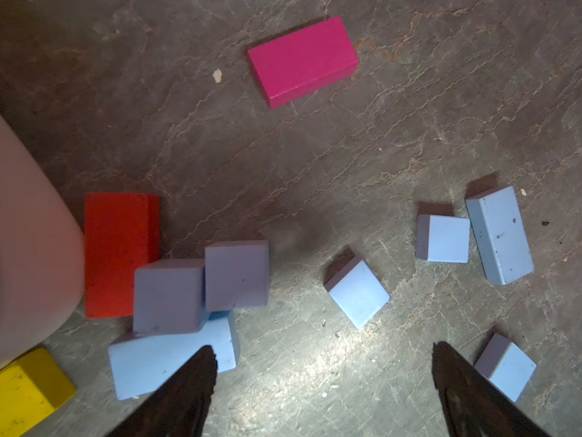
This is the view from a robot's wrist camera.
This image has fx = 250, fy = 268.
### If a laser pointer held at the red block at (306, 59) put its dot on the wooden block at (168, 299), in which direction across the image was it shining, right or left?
left

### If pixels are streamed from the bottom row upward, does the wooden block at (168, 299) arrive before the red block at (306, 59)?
yes

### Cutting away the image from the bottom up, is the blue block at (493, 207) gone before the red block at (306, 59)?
yes

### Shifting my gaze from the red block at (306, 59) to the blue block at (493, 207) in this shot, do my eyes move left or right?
right

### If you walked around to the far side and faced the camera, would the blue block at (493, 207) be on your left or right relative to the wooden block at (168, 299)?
left

